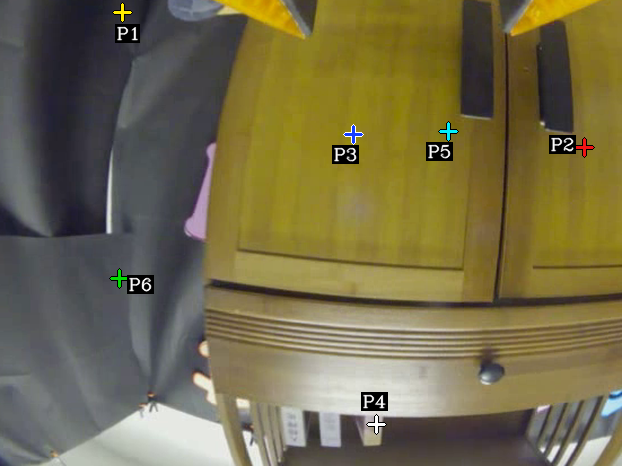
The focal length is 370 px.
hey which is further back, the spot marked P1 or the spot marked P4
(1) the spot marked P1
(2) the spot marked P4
(1) the spot marked P1
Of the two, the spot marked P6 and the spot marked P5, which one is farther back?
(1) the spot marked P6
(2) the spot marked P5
(1) the spot marked P6
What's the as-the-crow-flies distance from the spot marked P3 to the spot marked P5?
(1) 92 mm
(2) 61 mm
(1) 92 mm
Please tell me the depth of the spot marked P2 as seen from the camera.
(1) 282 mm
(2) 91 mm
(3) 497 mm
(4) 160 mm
(1) 282 mm
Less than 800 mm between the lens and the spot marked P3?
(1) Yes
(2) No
(1) Yes
